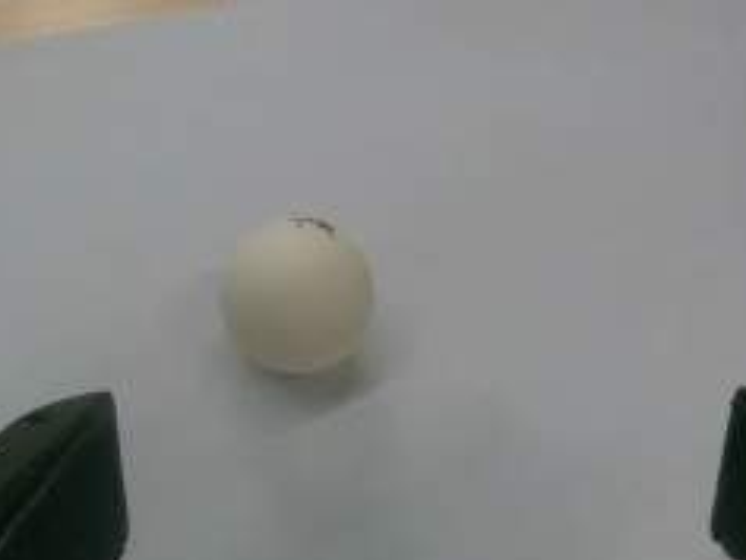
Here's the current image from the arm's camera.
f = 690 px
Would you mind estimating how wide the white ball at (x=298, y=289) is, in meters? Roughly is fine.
0.04 m, roughly.

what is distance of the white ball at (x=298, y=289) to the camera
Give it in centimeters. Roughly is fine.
Roughly 16 cm from the viewpoint.

